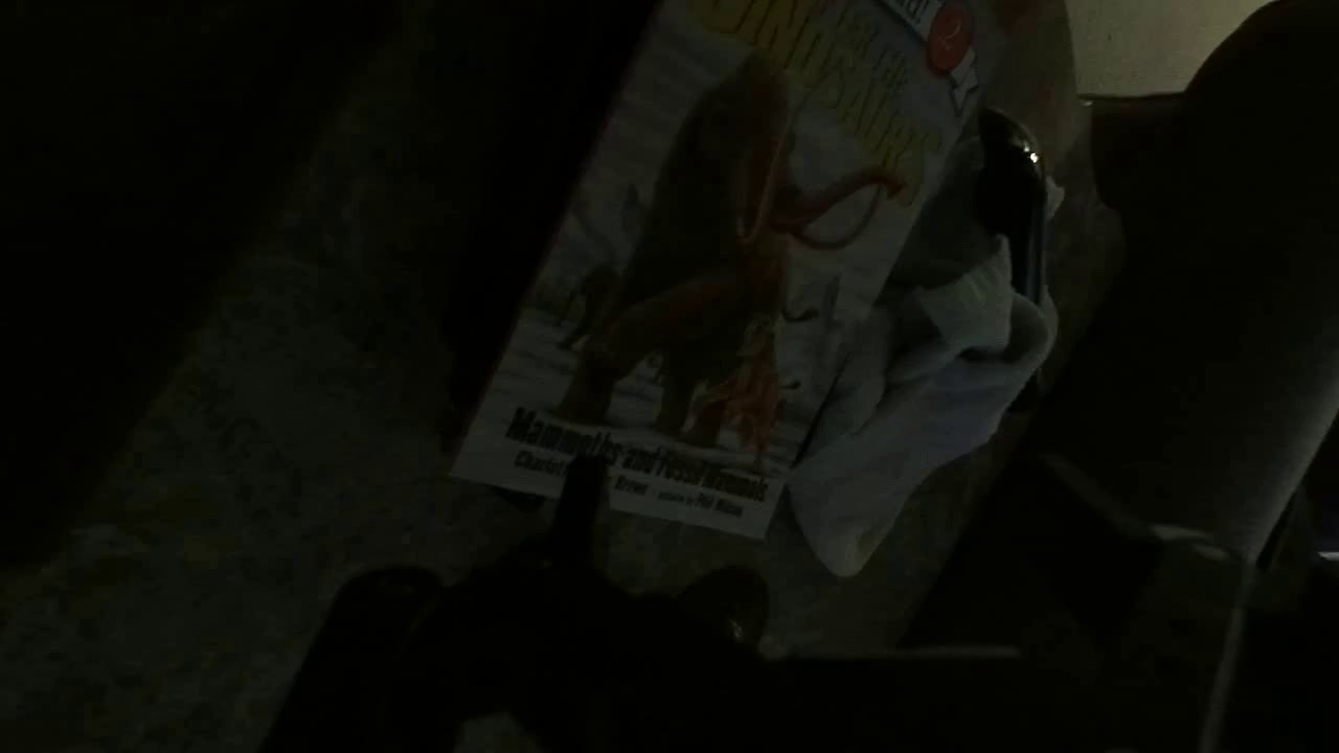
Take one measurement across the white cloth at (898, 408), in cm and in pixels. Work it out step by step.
True size ≈ 16.1 cm
Endpoints: (795, 513), (1014, 291)
Apparent size = √((1014 − 795)² + (513 − 291)²) = 312 px
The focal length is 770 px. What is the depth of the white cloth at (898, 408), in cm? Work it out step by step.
Distance = focal length × true size / apparent size = 770 × 16.1 / 312 = 39.7 cm
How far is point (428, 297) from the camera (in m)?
0.252
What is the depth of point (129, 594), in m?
0.228
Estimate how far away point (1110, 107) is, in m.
0.793
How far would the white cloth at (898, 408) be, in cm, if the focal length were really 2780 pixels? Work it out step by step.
Distance = focal length × true size / apparent size = 2780 × 16.1 / 312 = 143.5 cm
